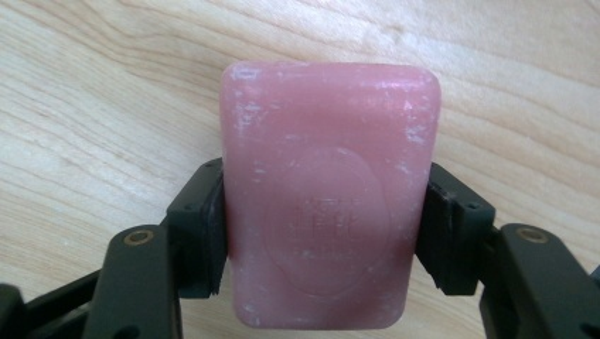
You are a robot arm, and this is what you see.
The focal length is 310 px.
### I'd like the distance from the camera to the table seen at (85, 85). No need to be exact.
Approx. 10 cm.

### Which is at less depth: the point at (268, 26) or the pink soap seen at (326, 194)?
The pink soap seen at (326, 194).

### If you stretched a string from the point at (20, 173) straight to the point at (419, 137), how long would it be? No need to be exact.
Approx. 13 cm.

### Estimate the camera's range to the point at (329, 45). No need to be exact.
Approx. 10 cm.

